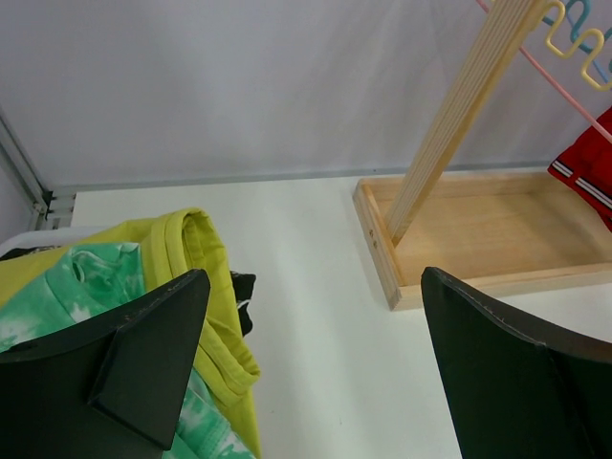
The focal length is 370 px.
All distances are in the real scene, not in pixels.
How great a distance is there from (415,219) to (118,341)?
0.652 m

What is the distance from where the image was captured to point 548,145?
85.4cm

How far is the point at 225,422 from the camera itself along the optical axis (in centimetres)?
27.9

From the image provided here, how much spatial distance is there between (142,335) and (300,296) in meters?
0.475

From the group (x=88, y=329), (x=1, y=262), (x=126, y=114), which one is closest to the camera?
(x=88, y=329)

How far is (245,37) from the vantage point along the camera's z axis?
514 millimetres

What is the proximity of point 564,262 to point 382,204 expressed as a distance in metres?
0.347

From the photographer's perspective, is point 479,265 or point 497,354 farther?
point 479,265

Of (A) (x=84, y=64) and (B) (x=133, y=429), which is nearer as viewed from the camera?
(B) (x=133, y=429)

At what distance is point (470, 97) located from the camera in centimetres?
38.8

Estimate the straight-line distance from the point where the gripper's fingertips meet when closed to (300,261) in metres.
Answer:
0.456

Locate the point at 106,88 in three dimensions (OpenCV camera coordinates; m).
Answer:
(-0.289, -0.201, 0.524)

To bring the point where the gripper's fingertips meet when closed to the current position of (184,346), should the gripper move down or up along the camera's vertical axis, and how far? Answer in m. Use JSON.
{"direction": "down", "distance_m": 0.019}

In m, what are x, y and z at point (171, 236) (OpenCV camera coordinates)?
(-0.110, 0.005, 0.296)

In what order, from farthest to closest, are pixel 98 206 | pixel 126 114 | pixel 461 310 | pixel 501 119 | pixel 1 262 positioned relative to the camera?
pixel 501 119
pixel 98 206
pixel 126 114
pixel 1 262
pixel 461 310

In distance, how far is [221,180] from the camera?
69.2 cm

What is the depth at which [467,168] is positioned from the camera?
83.6cm

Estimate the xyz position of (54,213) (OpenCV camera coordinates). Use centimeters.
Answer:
(-42.4, -2.7, 61.2)

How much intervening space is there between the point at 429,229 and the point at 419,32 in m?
0.326

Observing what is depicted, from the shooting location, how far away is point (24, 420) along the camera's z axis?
0.060 m

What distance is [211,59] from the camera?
52.8 centimetres

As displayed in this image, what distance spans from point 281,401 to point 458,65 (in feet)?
1.962

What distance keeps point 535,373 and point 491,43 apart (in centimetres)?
36.8

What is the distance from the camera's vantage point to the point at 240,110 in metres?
0.604

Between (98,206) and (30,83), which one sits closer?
(30,83)

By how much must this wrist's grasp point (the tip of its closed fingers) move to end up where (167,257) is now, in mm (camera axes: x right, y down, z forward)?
(-115, 3, 148)

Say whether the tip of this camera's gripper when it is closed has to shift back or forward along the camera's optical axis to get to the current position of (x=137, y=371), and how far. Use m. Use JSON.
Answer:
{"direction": "back", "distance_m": 0.057}
